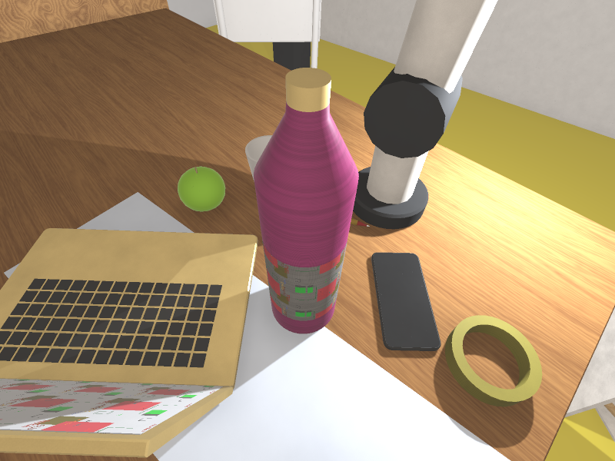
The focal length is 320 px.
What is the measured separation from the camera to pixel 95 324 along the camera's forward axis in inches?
15.95

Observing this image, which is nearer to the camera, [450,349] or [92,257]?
[450,349]

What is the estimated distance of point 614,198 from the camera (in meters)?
1.715

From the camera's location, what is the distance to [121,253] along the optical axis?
478 millimetres

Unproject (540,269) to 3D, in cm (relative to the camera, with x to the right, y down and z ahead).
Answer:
(35.8, 6.0, 49.1)

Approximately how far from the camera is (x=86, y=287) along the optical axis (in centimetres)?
43.9

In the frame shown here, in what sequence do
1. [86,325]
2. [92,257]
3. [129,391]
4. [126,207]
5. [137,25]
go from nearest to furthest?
[129,391] < [86,325] < [92,257] < [126,207] < [137,25]

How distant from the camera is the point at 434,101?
0.367 meters

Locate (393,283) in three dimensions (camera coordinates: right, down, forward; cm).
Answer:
(12.3, 7.7, 45.9)

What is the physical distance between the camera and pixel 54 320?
0.407 meters

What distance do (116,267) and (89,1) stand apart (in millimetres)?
1163

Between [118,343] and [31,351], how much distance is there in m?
0.100

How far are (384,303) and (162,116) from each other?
65.9 centimetres

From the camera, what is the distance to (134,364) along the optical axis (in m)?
0.375

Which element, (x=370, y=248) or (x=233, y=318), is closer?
(x=233, y=318)

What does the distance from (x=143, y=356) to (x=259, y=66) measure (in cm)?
84.5

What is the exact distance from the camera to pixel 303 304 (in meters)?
0.354
